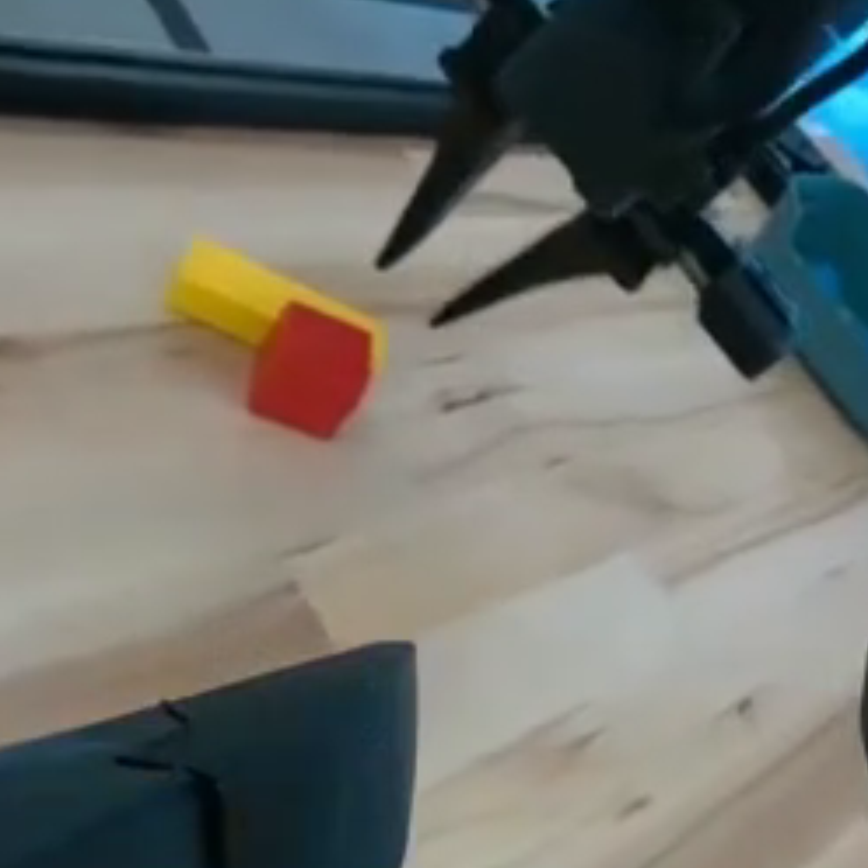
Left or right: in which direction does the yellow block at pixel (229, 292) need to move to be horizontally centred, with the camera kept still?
right

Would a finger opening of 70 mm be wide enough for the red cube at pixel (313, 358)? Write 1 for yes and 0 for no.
1

